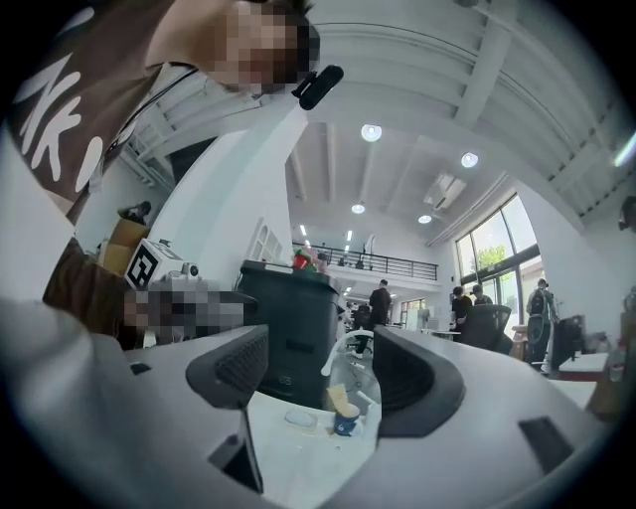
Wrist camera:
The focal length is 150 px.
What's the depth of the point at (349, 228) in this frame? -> Roughly 6.92m from the viewpoint.
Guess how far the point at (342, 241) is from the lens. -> It's 6.90m away.
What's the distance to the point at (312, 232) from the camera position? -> About 7.13m from the camera.
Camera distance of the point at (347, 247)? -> Estimated at 6.84m.
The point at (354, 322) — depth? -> The camera is 3.86m from the point at (354, 322).
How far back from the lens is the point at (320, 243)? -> Estimated at 7.03m.
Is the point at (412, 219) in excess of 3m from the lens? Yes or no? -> yes
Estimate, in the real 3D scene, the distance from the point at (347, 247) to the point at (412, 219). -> It's about 3.52m.
